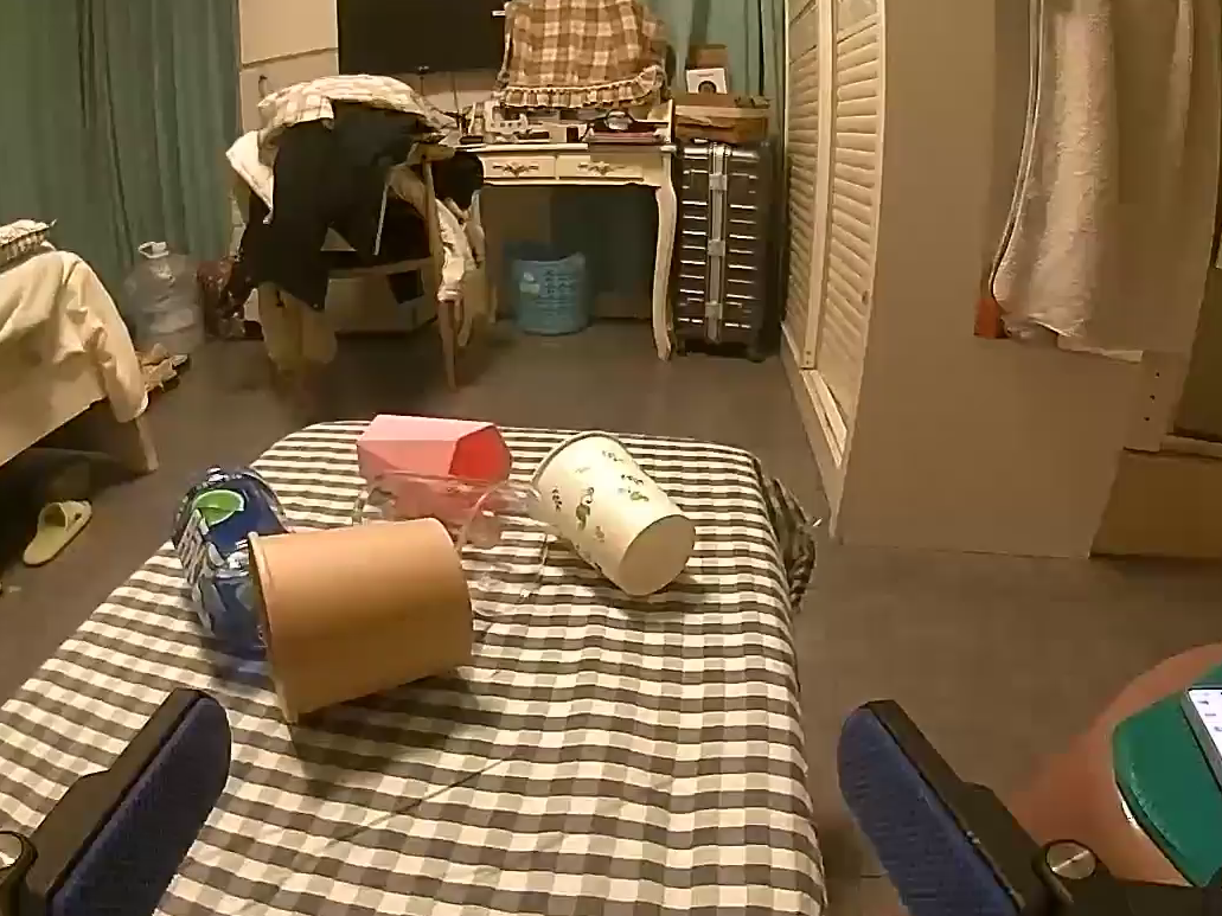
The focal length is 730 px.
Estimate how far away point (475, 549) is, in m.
0.45
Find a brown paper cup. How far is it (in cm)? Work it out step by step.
Pixel: (363, 609)
Opposite edges: (351, 526), (378, 690)
Apparent size = sqrt((378 - 351)^2 + (690 - 526)^2) = 166 px
Physical size ≈ 7.1 cm
Depth = focal length * physical size / apparent size = 730 * 7.1 / 166 = 31.2 cm
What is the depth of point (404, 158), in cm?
162.1
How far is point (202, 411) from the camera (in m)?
2.09
